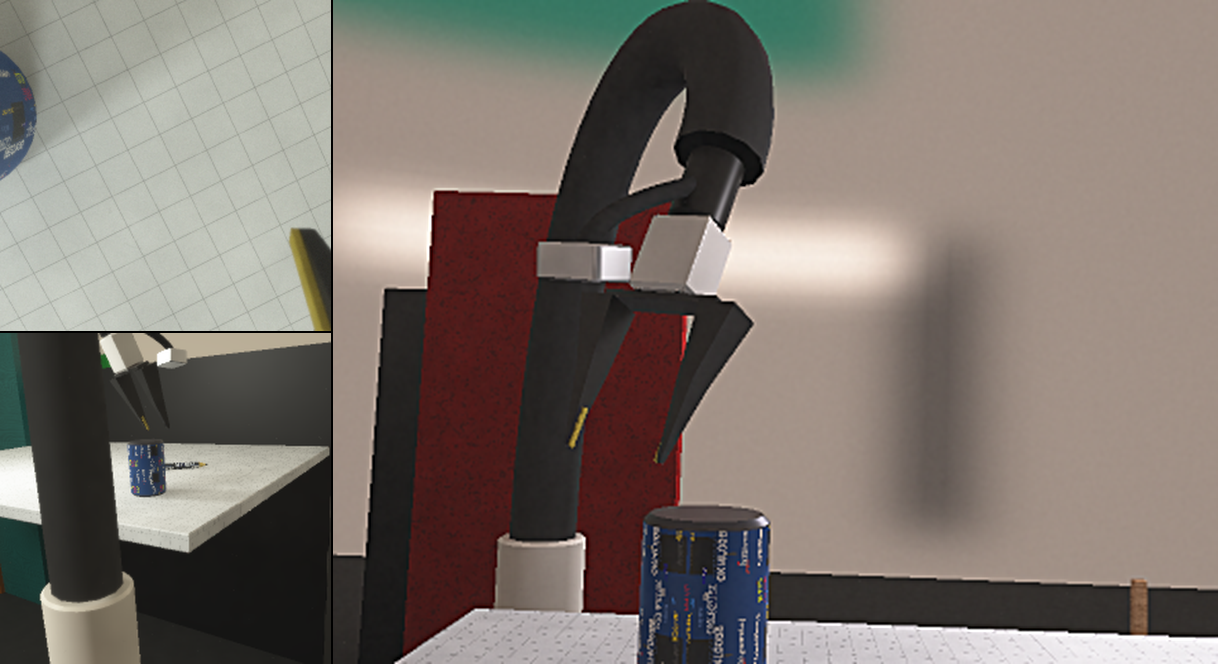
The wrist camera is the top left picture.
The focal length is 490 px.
Operator: Please report the distance between the lens and the spot at (245, 242).
a) 10.2 inches
b) 5.9 inches
c) 30.8 inches
d) 17.7 inches
Robot: a) 10.2 inches
Operator: Work out how far the spot at (259, 304) is from the camera's viewpoint.
a) 40.4 inches
b) 10.4 inches
c) 20.5 inches
d) 5.3 inches
Robot: b) 10.4 inches
Operator: Tell me if the spot at (191, 145) is beyond 5 inches from the camera.
a) No
b) Yes
Robot: b) Yes
Operator: what depth is the spot at (305, 221) at
a) 15.7 inches
b) 10.2 inches
Robot: b) 10.2 inches
Operator: I'm checking: the spot at (25, 5) further than 5 inches from the camera?
a) No
b) Yes
Robot: b) Yes
Operator: Where along the depth axis is the spot at (206, 110), counting from the camera?
a) 15.3 inches
b) 9.7 inches
Robot: b) 9.7 inches
Operator: How far is the spot at (245, 242) away from the spot at (305, 221)?
a) 0.8 inches
b) 1.3 inches
c) 3.7 inches
d) 2.2 inches
Robot: b) 1.3 inches
